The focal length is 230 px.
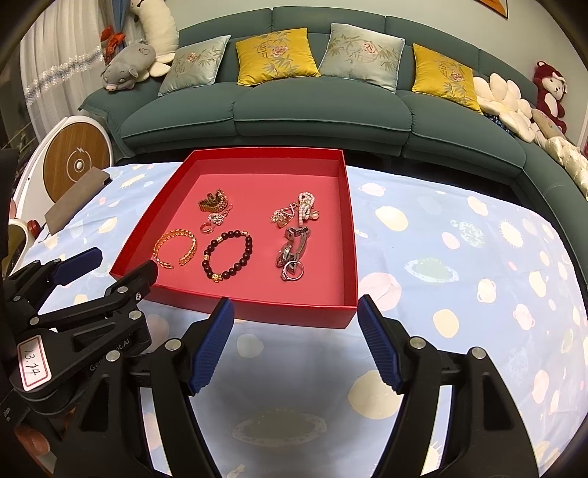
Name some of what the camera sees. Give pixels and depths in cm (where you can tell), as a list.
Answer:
- silver watch (291, 245): 23.5 cm
- shallow red tray (348, 229)
- gold bangle (175, 234)
- dark bead bracelet (249, 242)

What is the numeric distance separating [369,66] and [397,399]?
4.092ft

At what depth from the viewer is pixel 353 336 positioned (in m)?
0.19

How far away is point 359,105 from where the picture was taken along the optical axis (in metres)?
0.71

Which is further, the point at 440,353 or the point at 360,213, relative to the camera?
the point at 360,213

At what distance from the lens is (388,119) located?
70.6cm

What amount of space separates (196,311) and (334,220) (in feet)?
0.63

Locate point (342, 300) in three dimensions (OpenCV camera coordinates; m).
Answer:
(0.047, 0.060, 0.210)

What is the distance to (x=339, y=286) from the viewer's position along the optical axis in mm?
220

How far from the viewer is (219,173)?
0.36 m

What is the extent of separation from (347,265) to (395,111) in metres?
0.78

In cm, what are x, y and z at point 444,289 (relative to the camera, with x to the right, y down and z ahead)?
(17.0, 5.7, 21.0)

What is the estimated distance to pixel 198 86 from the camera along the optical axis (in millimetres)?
961

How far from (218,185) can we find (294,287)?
0.703 feet

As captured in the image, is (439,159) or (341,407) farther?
(439,159)

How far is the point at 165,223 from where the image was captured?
0.28 m

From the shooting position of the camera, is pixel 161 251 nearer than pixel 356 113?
Yes

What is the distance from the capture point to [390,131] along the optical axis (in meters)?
0.73
